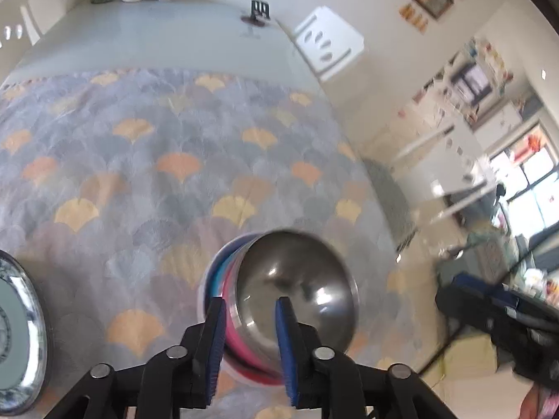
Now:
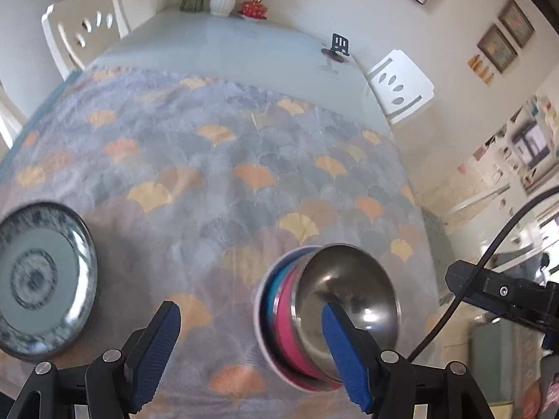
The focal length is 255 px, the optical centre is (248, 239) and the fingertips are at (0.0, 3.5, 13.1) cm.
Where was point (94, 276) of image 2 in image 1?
[40, 314]
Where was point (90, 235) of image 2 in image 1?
[26, 273]
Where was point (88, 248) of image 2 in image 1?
[27, 287]
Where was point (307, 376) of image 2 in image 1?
[264, 370]
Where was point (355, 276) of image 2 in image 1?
[301, 258]
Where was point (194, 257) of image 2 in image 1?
[132, 269]
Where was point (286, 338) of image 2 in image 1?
[236, 336]
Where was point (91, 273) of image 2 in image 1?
[36, 312]
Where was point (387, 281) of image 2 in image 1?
[336, 259]
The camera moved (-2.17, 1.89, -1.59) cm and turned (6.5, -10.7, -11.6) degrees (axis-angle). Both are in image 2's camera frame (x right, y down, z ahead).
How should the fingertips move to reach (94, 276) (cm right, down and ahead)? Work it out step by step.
Match in image 1: (40, 314)
Lens distortion: too large to triangulate
Depth by eye: about 21.2 cm
Right of the camera: about -14.9 cm
Down from the camera: about 3.6 cm
From the fingertips = (right, down, depth) - fingertips = (-14.9, 3.6, 21.2) - (0.0, 3.5, 13.1) = (-14.9, 0.1, 8.1) cm
Is that point where the fingertips would close? no
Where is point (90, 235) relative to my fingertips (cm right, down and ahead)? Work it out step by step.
Match in image 1: (26, 273)
Lens distortion: too large to triangulate
Depth by eye: about 22.8 cm
Right of the camera: about -16.5 cm
Down from the camera: about -0.3 cm
From the fingertips = (right, down, depth) - fingertips = (-16.5, -0.3, 22.8) - (0.0, 3.5, 13.1) = (-16.5, -3.8, 9.7) cm
Is that point where the fingertips would close? no
